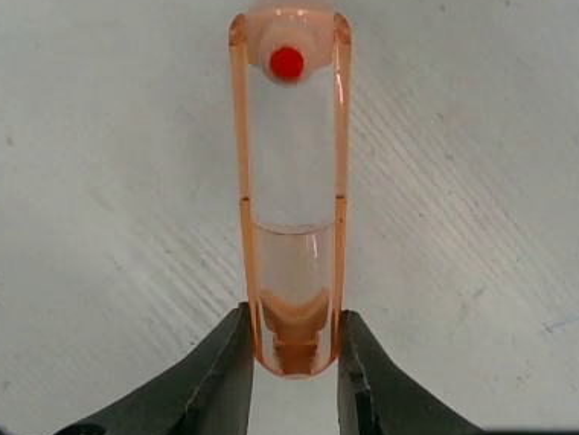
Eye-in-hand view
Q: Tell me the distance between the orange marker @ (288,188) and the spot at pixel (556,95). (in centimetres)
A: 13 centimetres
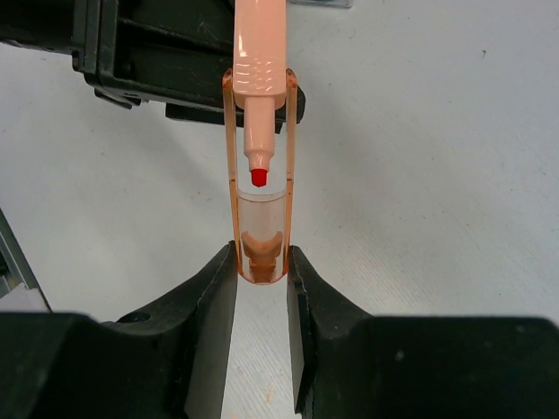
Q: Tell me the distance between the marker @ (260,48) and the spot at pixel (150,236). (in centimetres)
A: 30 centimetres
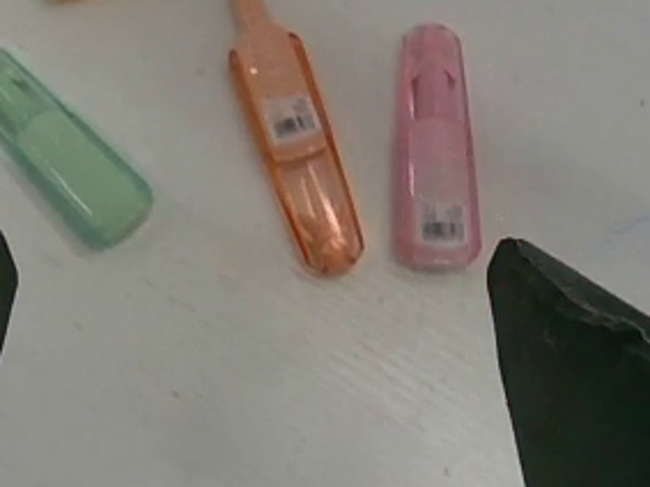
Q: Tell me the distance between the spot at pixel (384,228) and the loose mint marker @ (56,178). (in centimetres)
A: 11 centimetres
